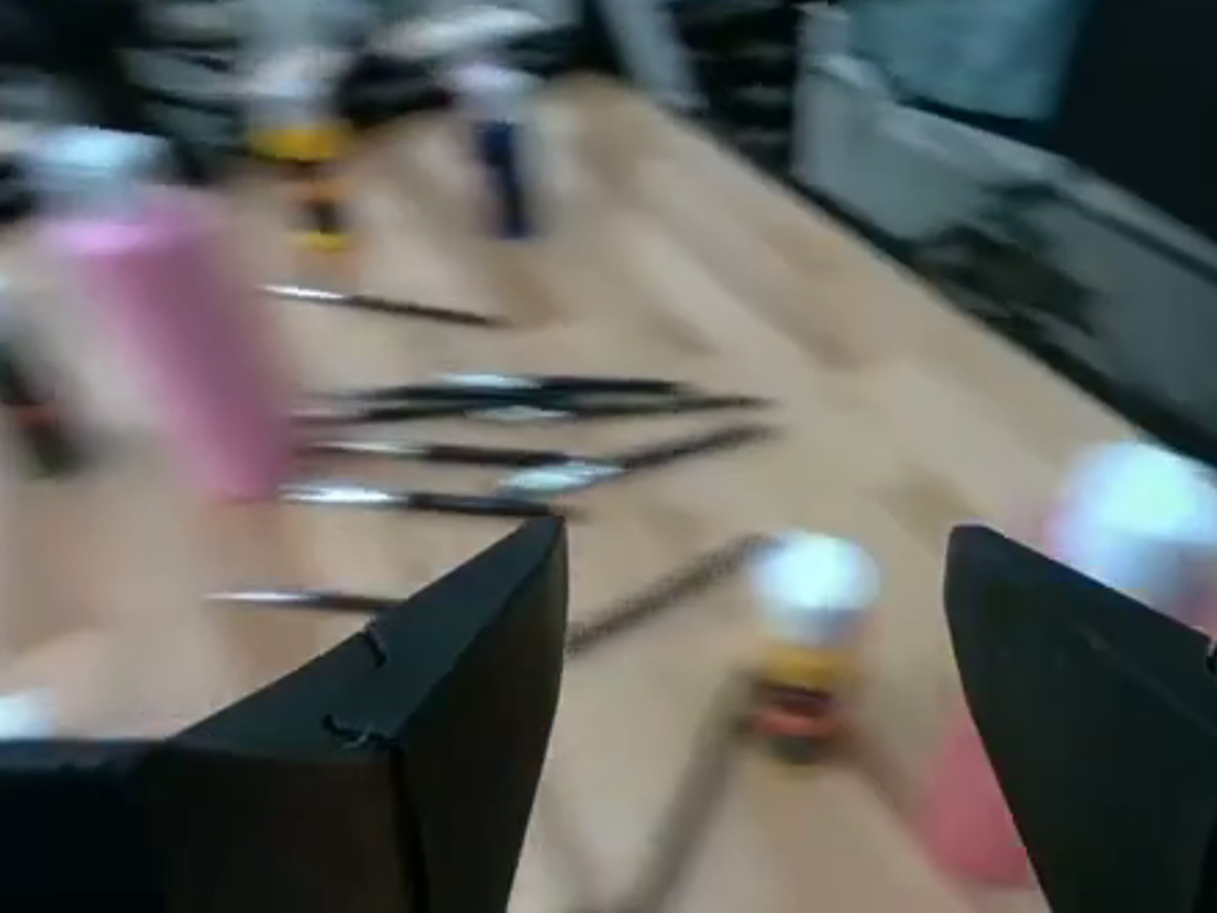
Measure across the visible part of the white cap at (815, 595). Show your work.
Real span ≈ 3.0 cm
Endpoints: (815, 536), (815, 644)
Span in the image = 644 − 536 = 108 px
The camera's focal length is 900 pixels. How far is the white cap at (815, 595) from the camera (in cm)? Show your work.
Distance from the camera = focal length × real span ÷ span in the image = 900 × 3.0 ÷ 108 = 25.0 cm
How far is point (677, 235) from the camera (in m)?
0.57
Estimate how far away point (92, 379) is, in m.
0.47
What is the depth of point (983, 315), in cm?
50.4
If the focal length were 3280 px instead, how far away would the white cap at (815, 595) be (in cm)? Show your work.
Distance from the camera = focal length × real span ÷ span in the image = 3280 × 3.0 ÷ 108 = 91.1 cm
